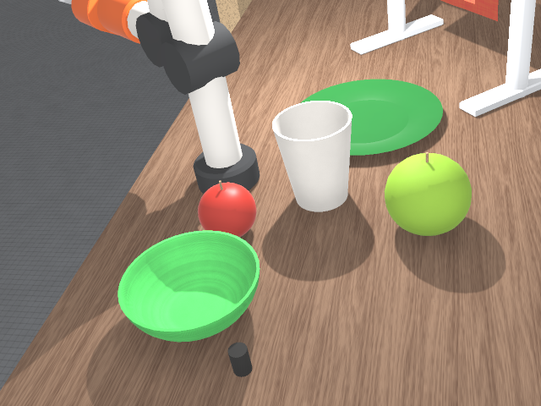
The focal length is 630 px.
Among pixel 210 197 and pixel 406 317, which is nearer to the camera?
pixel 406 317

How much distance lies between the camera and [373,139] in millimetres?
784

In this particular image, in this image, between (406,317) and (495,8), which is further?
(495,8)

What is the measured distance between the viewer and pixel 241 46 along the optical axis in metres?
1.101

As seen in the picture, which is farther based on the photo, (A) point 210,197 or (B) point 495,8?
(B) point 495,8

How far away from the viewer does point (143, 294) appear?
0.600 m

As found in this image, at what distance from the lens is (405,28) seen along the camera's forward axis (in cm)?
101.4

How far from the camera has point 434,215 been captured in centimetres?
58.7

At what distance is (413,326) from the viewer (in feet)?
1.779

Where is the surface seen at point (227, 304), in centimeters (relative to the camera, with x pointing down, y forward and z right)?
(9.5, 59.4, -4.0)

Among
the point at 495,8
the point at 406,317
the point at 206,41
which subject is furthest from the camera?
the point at 495,8

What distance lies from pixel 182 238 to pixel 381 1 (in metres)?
0.744

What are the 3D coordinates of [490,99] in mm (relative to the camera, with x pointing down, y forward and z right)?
(-132, 803, 280)

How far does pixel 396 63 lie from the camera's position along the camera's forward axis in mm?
956

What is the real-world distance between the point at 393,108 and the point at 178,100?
1681 mm

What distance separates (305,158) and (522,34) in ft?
1.112

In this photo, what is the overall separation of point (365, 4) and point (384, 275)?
28.48 inches

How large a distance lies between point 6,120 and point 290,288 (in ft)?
7.309

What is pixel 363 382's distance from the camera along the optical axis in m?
0.505

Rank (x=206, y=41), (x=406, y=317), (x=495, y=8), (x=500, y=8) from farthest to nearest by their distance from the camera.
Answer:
(x=500, y=8)
(x=495, y=8)
(x=206, y=41)
(x=406, y=317)

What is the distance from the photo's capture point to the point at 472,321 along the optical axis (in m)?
0.537

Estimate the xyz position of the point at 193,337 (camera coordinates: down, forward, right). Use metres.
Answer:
(0.114, 0.533, -0.065)

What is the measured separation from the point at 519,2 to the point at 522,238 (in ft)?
1.014
